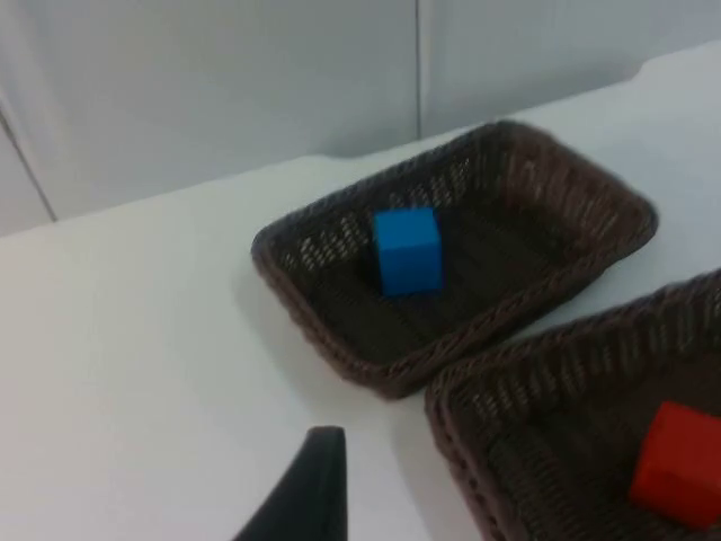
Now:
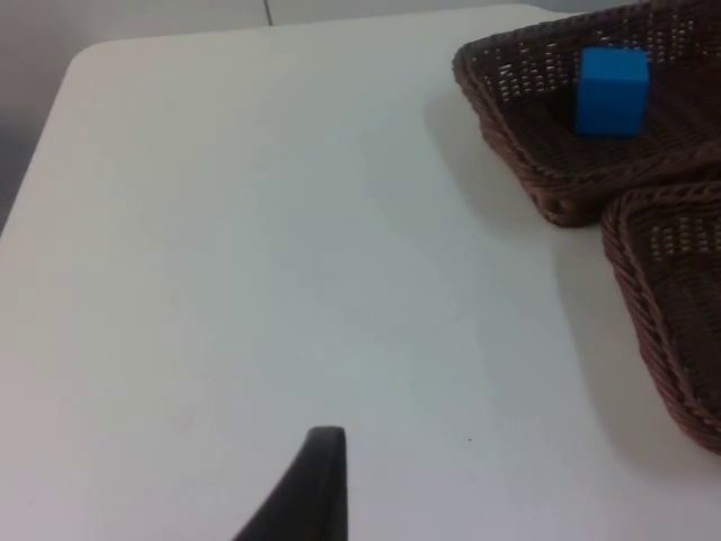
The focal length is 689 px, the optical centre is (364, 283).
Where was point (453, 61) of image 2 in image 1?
[252, 251]
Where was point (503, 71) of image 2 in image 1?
[303, 246]
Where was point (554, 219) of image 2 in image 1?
[381, 395]
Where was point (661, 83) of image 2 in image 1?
[453, 224]
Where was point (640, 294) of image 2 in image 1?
[475, 490]
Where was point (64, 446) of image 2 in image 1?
out of view
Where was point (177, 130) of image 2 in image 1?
out of view
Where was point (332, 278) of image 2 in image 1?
[168, 519]
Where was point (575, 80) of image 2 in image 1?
[374, 240]
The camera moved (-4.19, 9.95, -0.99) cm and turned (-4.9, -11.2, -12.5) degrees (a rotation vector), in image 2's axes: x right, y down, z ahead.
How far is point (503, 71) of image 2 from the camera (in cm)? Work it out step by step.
In image 1: (303, 246)
Lens distortion: small
Without the rotation = (303, 246) rotated by (4.9, 11.2, 12.5) degrees = (453, 189)
Disparity in y = 189 − 71 = 118 px
Pixels from centre = 189 − 283 = -94 px
Depth = (focal length × move down − pixels from centre × move ahead) / disparity = (689 × 9.95 − (-94) × (-0.99)) / 118 = (6855.55 − 93.06) / 118 = 6762.49 / 118 = 57.3 cm
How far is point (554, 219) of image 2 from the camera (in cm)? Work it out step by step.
In image 1: (381, 395)
Lens distortion: small
Without the rotation = (381, 395) rotated by (4.9, 11.2, 12.5) degrees = (497, 353)
Disparity in y = 353 − 219 = 134 px
Pixels from centre = 353 − 283 = 70 px
Depth = (focal length × move down − pixels from centre × move ahead) / disparity = (689 × 9.95 − 70 × (-0.99)) / 134 = (6855.55 − (-69.3)) / 134 = 6924.85 / 134 = 51.7 cm
